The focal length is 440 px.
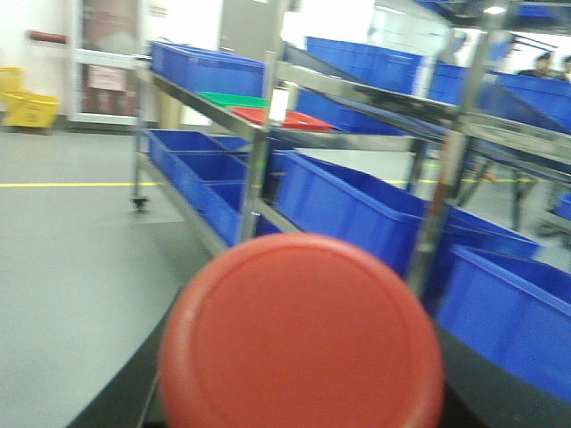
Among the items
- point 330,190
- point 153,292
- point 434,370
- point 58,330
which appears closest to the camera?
point 434,370

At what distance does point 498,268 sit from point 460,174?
17.2 cm

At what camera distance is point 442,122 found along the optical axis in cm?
80.7

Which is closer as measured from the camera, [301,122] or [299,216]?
[299,216]

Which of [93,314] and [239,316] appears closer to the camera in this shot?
[239,316]

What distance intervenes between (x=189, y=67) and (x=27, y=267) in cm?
119.3

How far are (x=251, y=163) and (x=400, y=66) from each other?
0.743 m

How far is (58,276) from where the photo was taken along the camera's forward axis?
2.031 metres

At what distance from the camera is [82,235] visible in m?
2.436

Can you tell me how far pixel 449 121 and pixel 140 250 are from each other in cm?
197.3

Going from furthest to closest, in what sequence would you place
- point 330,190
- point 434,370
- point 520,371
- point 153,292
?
point 153,292
point 330,190
point 520,371
point 434,370

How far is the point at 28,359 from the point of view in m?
1.531

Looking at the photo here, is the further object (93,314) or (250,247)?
(93,314)

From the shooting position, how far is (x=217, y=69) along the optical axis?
208.2cm

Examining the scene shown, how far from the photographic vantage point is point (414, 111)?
0.862m

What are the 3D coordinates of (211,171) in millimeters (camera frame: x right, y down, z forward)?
(-396, -166, 2407)

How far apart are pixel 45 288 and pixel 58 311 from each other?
0.192 meters

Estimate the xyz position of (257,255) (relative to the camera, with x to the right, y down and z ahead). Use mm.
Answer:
(-5, 10, 81)

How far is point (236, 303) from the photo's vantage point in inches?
2.98

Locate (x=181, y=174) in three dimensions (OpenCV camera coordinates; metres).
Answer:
(-0.500, -0.134, 2.142)

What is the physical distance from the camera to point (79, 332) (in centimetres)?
170.6

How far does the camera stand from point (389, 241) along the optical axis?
0.918m

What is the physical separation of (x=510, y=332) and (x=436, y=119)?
38.5 centimetres
